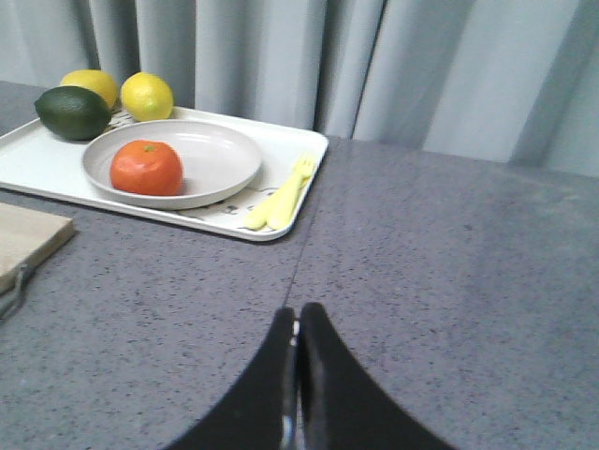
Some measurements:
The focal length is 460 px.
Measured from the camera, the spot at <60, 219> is 42.4cm away.
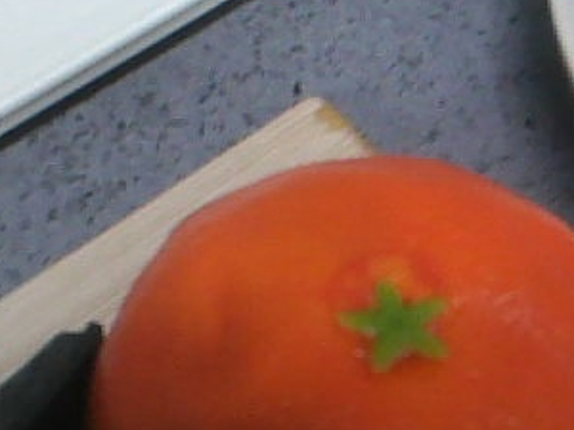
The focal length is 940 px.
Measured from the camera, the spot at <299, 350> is 8.7cm away.
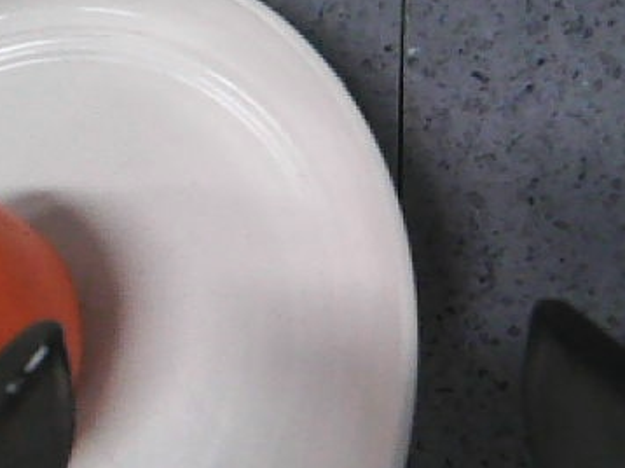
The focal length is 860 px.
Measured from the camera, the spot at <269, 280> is 19.6cm away.
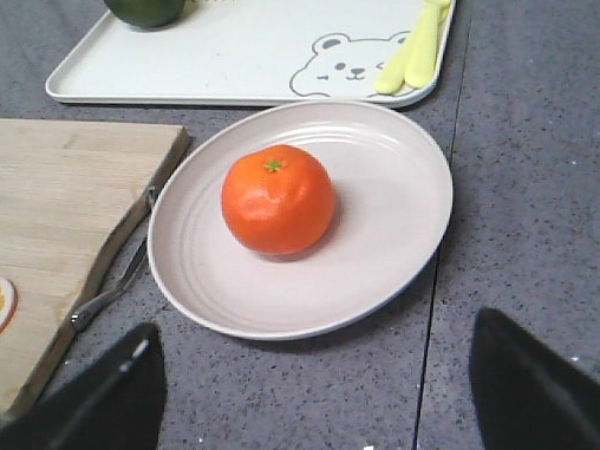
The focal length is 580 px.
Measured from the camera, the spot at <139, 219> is 42.5cm away.
